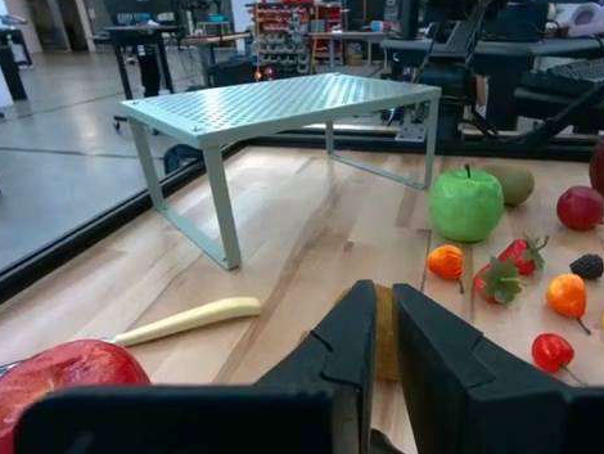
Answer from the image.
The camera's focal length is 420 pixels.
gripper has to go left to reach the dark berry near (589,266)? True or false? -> False.
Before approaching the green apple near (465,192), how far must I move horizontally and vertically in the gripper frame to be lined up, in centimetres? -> Right: 9 cm and down: 4 cm.
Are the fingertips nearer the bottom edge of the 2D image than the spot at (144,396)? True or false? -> False.
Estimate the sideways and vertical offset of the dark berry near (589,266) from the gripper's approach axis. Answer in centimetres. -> Right: 16 cm and down: 7 cm.
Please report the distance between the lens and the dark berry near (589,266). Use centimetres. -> About 30 cm.
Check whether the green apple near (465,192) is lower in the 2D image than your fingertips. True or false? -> False.
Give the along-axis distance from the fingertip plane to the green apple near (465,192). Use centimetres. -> About 24 cm.
